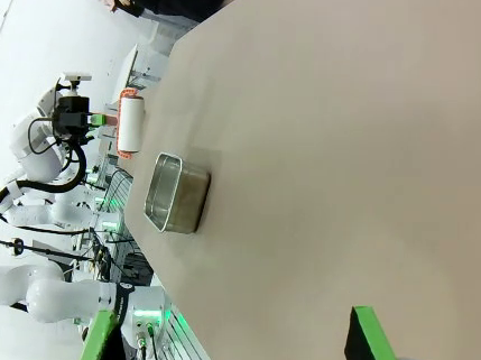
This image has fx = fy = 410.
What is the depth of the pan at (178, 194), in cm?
64.6
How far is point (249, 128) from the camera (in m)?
0.570
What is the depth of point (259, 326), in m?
0.435
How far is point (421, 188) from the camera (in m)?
0.282
